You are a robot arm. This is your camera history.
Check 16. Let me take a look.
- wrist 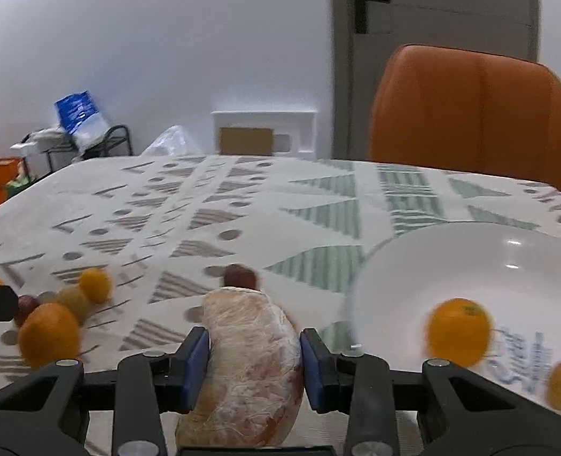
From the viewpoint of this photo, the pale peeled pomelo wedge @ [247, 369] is 12 cm away.
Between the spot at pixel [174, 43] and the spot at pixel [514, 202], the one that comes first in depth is the spot at pixel [514, 202].
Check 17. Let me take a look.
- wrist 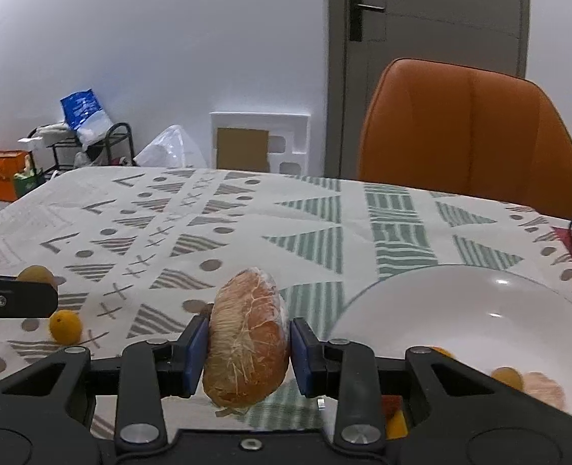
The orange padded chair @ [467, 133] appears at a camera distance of 67 cm.
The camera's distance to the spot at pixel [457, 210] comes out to 42 cm.
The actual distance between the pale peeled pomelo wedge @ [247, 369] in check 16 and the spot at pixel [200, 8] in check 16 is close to 179 cm.
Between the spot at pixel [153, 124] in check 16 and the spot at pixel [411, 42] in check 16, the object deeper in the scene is the spot at pixel [153, 124] in check 16.
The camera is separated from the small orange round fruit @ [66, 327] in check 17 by 22 cm.
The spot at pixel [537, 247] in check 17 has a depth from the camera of 33 cm.
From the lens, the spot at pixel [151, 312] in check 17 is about 26 cm away.
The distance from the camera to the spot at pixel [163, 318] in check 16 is 25 cm.
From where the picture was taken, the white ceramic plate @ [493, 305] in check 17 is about 24 cm away.
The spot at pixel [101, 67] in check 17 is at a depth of 168 cm.
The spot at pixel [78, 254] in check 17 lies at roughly 32 cm from the camera.
